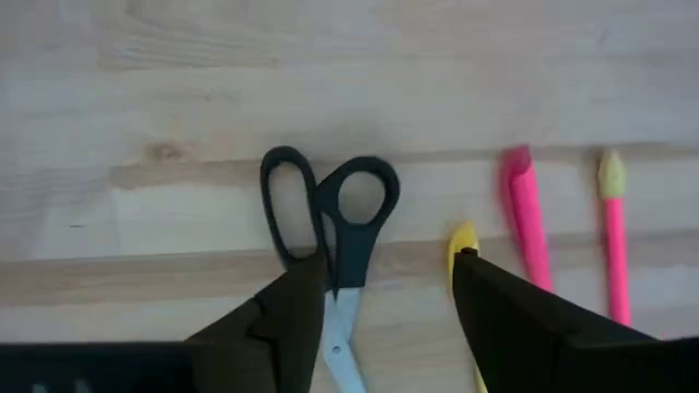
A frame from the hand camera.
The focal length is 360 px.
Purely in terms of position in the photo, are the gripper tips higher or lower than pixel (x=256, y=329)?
Higher
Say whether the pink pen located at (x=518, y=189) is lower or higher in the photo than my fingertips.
Higher
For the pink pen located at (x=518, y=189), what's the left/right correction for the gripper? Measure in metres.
Right by 0.075 m
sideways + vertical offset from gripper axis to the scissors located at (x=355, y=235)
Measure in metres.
Left by 0.009 m, then down by 0.023 m
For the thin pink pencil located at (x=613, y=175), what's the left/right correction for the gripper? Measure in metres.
Right by 0.125 m
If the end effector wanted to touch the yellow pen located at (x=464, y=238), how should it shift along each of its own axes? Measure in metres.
Right by 0.049 m, then down by 0.028 m, then forward by 0.073 m
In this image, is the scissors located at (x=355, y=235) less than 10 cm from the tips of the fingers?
Yes
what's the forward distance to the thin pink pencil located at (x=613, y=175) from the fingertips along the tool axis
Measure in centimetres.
8.0 cm
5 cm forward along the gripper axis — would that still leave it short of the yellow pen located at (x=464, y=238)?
Yes
